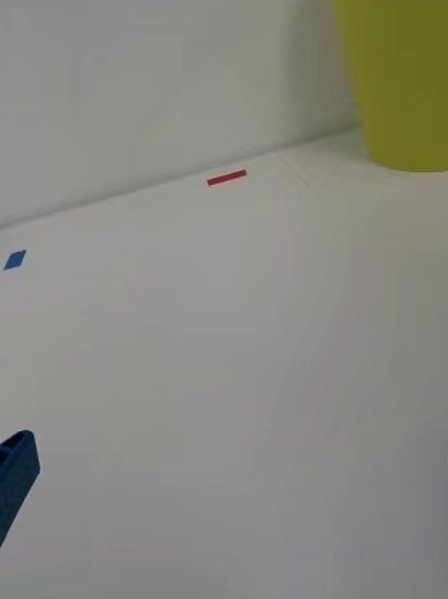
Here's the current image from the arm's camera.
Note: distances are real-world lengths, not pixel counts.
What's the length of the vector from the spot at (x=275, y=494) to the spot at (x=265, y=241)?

0.268 meters

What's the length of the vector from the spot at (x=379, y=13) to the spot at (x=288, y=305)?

0.258 meters

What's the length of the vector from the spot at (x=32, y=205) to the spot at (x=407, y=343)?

0.501 meters

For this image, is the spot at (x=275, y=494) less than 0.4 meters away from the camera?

Yes

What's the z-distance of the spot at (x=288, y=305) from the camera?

0.401 meters

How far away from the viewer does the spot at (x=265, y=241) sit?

0.490 meters

